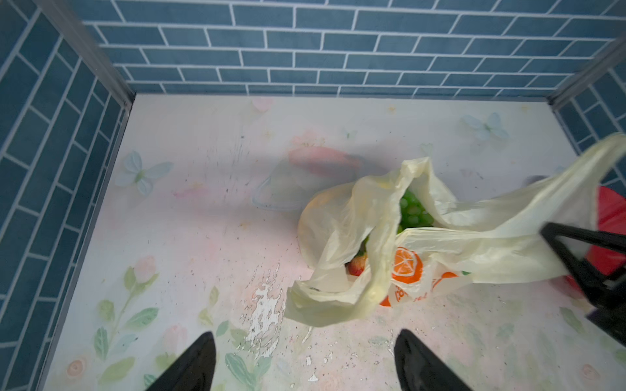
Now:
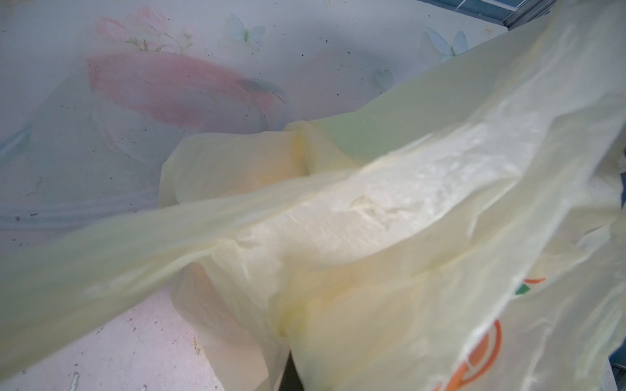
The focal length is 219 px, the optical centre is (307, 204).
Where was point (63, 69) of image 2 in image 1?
[282, 155]
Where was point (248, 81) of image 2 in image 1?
[348, 155]
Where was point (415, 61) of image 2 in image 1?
[452, 135]
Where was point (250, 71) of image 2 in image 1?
[349, 151]
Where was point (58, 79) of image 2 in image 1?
[281, 159]
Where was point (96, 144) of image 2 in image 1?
[290, 181]
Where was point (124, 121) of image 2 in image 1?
[299, 173]
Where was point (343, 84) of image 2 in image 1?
[399, 153]
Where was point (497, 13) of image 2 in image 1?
[537, 93]
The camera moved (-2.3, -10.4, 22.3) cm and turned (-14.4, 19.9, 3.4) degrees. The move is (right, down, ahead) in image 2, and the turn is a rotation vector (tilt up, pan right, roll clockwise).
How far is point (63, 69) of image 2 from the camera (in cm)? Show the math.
In image 1: (282, 155)
Lens distortion: small, but non-square pixels can throw off triangulation
Depth by eye ~ 18.1 cm
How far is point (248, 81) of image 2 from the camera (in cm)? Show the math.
In image 1: (348, 155)
Lens distortion: small, but non-square pixels can throw off triangulation
Depth by eye ~ 23.7 cm
